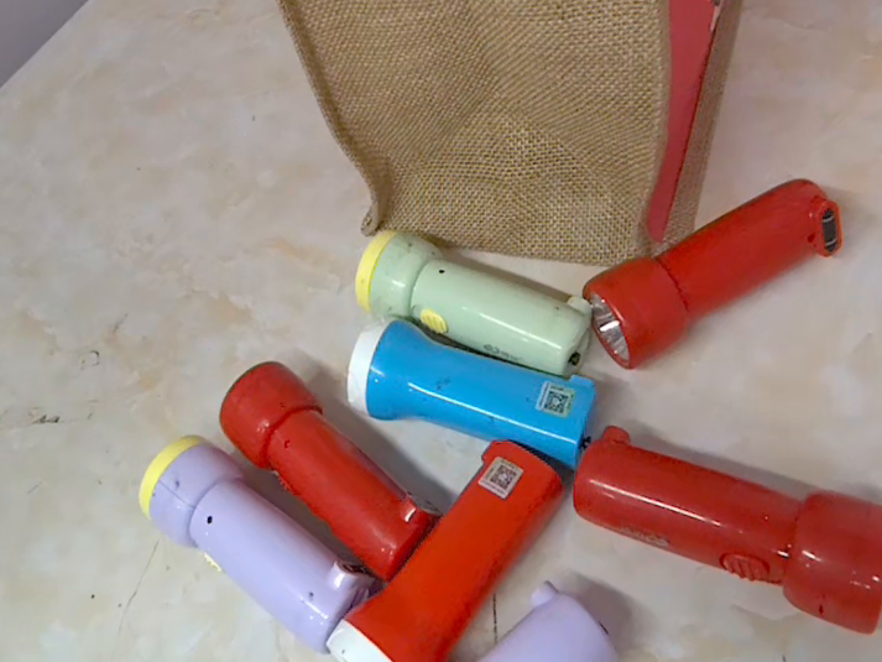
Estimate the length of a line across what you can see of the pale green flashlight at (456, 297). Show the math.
Real span ≈ 12.3 cm
Endpoints: (359, 263), (586, 342)
Apparent span = √((586 - 359)² + (342 - 263)²) = 240 px
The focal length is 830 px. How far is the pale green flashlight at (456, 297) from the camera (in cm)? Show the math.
Depth = focal length · real span / apparent span = 830 · 12.3 / 240 = 42.5 cm
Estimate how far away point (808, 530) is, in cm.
31.5
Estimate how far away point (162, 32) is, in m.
0.681
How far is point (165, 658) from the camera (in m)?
0.401
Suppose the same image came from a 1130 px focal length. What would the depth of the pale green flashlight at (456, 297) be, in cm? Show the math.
Depth = focal length · real span / apparent span = 1130 · 12.3 / 240 = 57.9 cm
